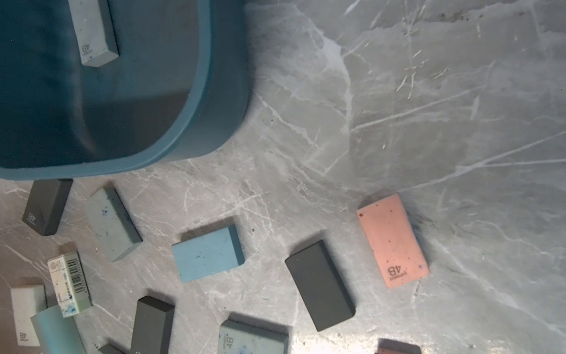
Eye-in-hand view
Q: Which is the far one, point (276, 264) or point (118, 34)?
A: point (118, 34)
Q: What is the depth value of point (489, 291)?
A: 5.8 in
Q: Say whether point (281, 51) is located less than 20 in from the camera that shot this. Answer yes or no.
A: yes
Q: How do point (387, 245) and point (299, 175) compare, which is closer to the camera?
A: point (387, 245)
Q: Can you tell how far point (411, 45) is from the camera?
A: 6.4 in
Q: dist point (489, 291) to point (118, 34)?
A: 11.0 in
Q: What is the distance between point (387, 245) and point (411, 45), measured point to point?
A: 4.0 in
